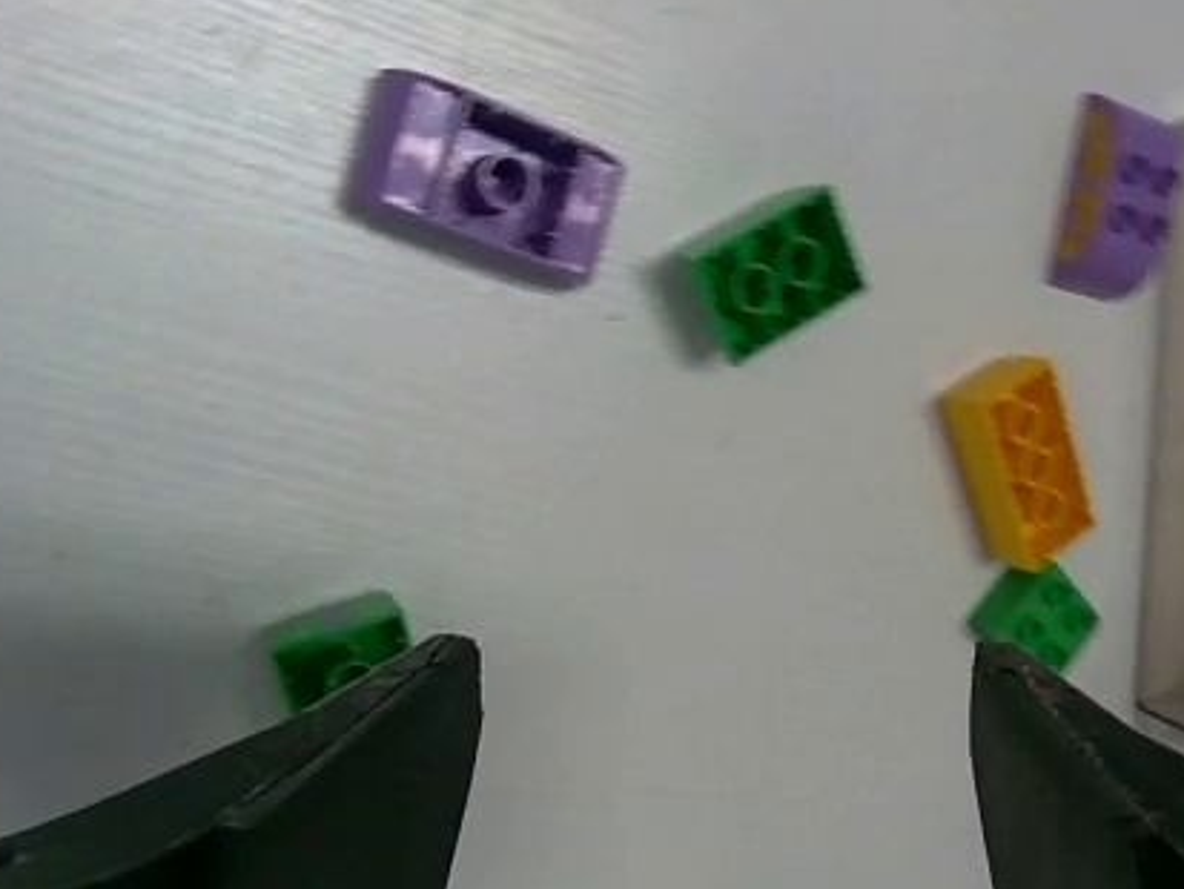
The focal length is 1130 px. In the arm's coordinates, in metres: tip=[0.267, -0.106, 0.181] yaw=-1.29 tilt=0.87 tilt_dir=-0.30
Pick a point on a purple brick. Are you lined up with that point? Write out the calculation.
Purple brick: at (454, 162)
Spot straight below the gripper: (390, 500)
Error right in the image ≈ 0.014 m
Error up in the image ≈ 0.081 m
Image right, in the arm's axes = (cos(yaw), sin(yaw)) = (cos(-1.29), sin(-1.29)) = (0.277, -0.961)
Image up, in the arm's axes = (-sin(yaw), cos(yaw)) = (0.961, 0.277)
Move = error right × image right + error up × image up = 0.014 × (0.277, -0.961) + 0.081 × (0.961, 0.277) = (0.082, 0.009) m
Target = tip + move = (0.267, -0.106) + (0.082, 0.009) = (0.349, -0.097) m
Distance to move = √(0.082² + 0.009²) = 0.082 m
Lined up (within 0.02 m)? 0.082 ≥ 0.02, so no
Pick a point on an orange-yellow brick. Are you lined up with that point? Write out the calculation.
Orange-yellow brick: at (1007, 420)
Spot straight below the gripper: (390, 500)
Error right in the image ≈ 0.186 m
Error up in the image ≈ 0.013 m
Image right, in the arm's axes = (cos(yaw), sin(yaw)) = (cos(-1.29), sin(-1.29)) = (0.277, -0.961)
Image up, in the arm's axes = (-sin(yaw), cos(yaw)) = (0.961, 0.277)
Move = error right × image right + error up × image up = 0.186 × (0.277, -0.961) + 0.013 × (0.961, 0.277) = (0.064, -0.175) m
Target = tip + move = (0.267, -0.106) + (0.064, -0.175) = (0.331, -0.281) m
Distance to move = √(0.064² + (-0.175)²) = 0.186 m
Lined up (within 0.02 m)? 0.186 ≥ 0.02, so no
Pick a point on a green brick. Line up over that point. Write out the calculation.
Green brick: at (772, 268)
Spot straight below the gripper: (390, 500)
Error right in the image ≈ 0.099 m
Error up in the image ≈ 0.059 m
Image right, in the arm's axes = (cos(yaw), sin(yaw)) = (cos(-1.29), sin(-1.29)) = (0.277, -0.961)
Image up, in the arm's axes = (-sin(yaw), cos(yaw)) = (0.961, 0.277)
Move = error right × image right + error up × image up = 0.099 × (0.277, -0.961) + 0.059 × (0.961, 0.277) = (0.084, -0.079) m
Target = tip + move = (0.267, -0.106) + (0.084, -0.079) = (0.351, -0.185) m
Distance to move = √(0.084² + (-0.079)²) = 0.115 m
Lined up already (within 0.02 m)? 0.115 ≥ 0.02, so no
